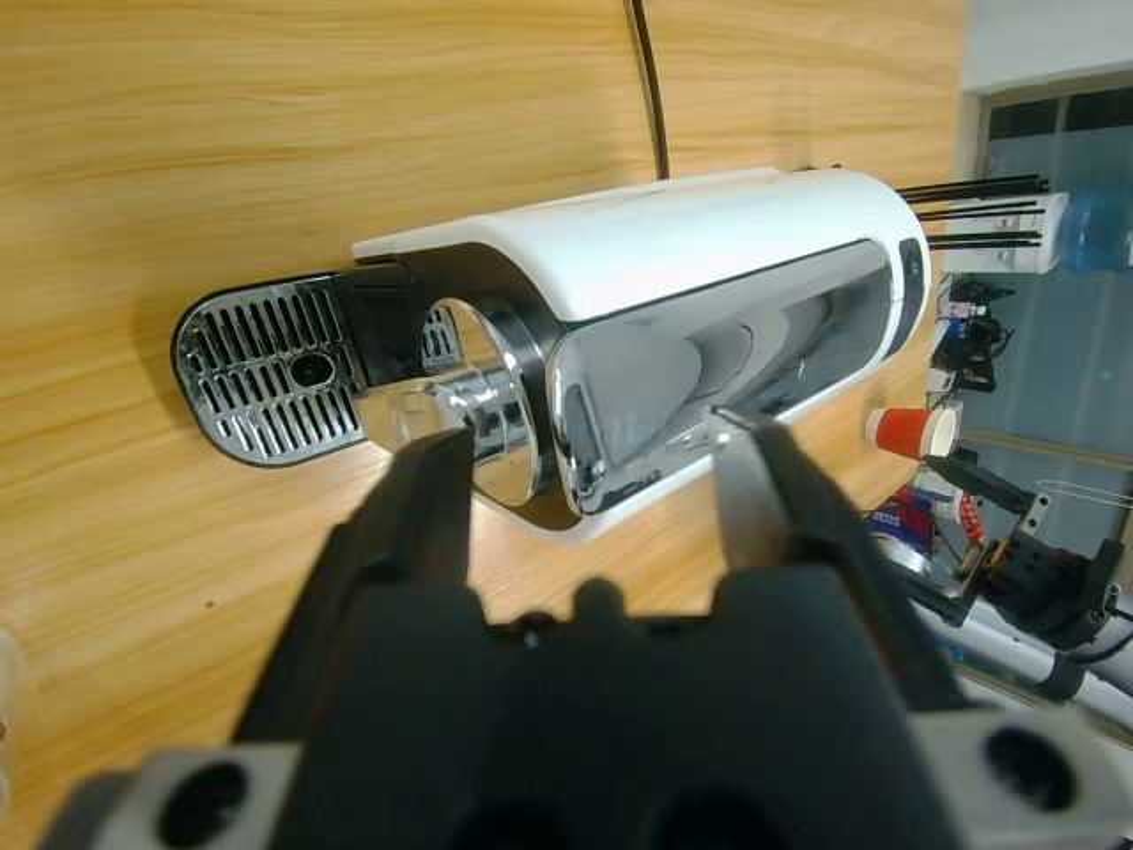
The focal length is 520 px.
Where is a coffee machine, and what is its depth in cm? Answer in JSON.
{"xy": [576, 332], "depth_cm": 13.2}
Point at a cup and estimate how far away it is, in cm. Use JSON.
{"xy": [910, 432], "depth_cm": 70.1}
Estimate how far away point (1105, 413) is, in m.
1.924
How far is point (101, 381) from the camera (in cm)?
22.6
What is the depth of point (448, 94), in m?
0.286
